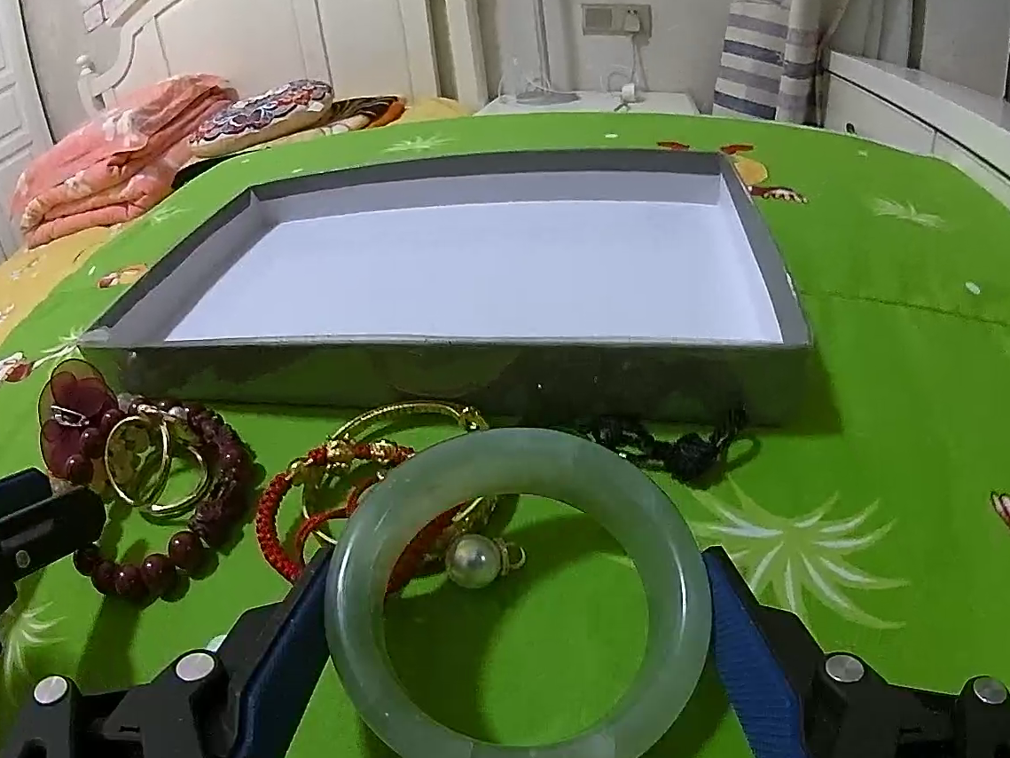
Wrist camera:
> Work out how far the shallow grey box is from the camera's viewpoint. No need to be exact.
I'd say 0.23 m.
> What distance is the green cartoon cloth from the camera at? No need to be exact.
0.13 m.
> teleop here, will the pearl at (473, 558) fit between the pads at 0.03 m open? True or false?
true
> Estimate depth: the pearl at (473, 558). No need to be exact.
Approximately 0.13 m.
